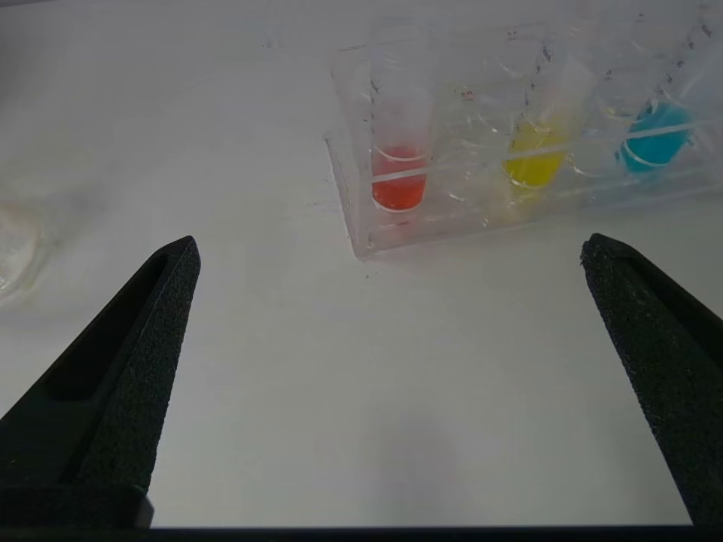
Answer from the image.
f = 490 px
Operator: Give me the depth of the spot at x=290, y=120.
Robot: Roughly 32 centimetres.
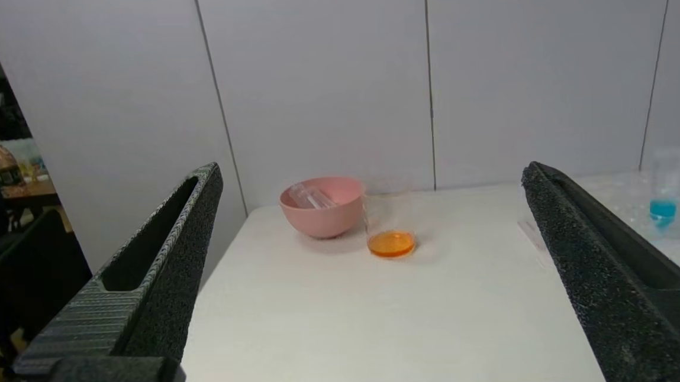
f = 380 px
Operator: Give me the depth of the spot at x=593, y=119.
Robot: Roughly 71 centimetres.
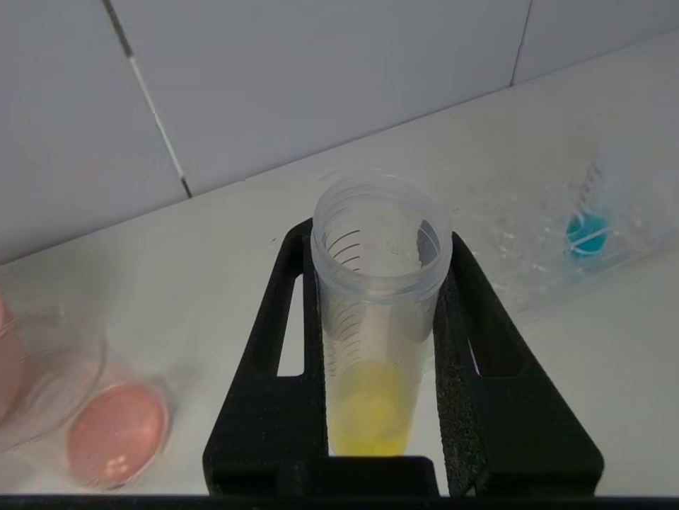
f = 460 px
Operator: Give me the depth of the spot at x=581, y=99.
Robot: Roughly 53 centimetres.
